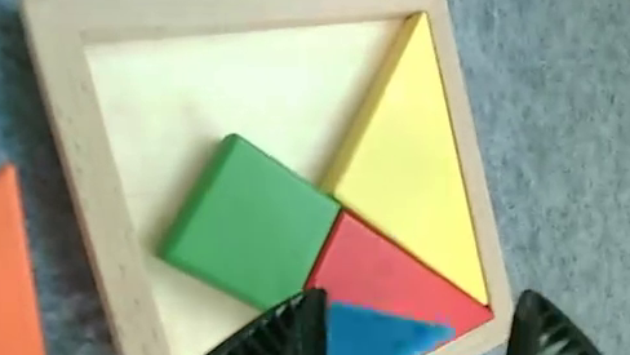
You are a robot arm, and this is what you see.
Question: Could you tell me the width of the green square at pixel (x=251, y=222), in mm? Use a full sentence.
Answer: The span of the green square at pixel (x=251, y=222) from edge to edge is 36 millimeters.

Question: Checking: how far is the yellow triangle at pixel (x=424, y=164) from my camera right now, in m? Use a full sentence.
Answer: Looking through the camera, the yellow triangle at pixel (x=424, y=164) is about 0.178 meters away.

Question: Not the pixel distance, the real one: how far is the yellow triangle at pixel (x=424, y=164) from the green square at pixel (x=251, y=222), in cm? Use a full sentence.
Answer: The direct distance between the yellow triangle at pixel (x=424, y=164) and the green square at pixel (x=251, y=222) works out to 6.0 centimeters.

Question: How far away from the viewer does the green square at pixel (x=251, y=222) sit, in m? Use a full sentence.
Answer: Seen from the camera, the green square at pixel (x=251, y=222) lies at a depth of 0.143 meters.

